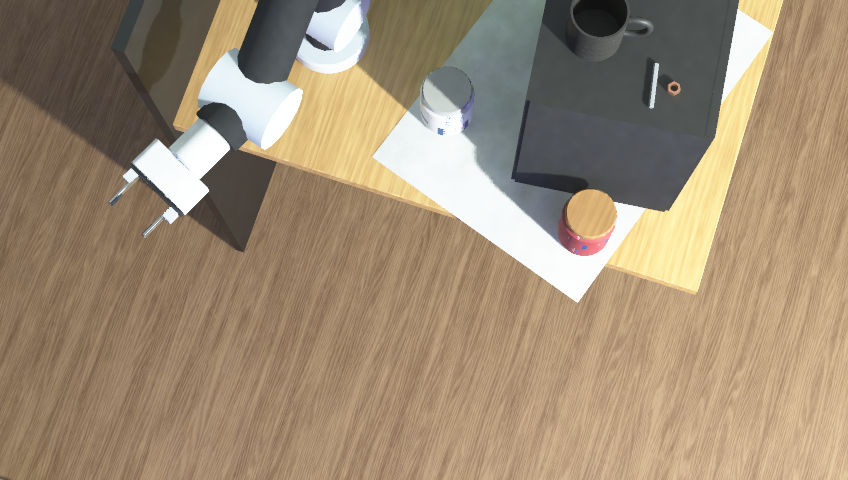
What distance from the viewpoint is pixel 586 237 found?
2238 mm

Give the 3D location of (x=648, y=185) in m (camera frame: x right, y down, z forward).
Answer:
(0.344, -0.084, 2.244)

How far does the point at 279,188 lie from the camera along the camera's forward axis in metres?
3.350

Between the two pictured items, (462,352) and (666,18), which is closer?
(666,18)

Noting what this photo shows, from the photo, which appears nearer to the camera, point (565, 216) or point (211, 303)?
point (565, 216)

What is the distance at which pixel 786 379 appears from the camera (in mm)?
3241

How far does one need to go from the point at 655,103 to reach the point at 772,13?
22.28 inches

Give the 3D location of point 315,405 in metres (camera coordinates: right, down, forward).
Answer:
(-0.240, 0.366, 3.237)

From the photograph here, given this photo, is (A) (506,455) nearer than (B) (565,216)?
No

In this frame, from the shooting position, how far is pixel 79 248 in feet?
10.901

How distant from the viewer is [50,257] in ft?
10.888

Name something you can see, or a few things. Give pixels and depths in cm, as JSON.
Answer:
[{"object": "mug", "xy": [601, 27], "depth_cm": 200.7}]

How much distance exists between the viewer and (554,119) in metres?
2.033

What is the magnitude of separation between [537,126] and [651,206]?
0.358 meters

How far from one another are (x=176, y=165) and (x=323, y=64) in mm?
421

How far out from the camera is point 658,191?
2.264 meters

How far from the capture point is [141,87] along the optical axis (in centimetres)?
220.7

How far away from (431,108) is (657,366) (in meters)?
1.183
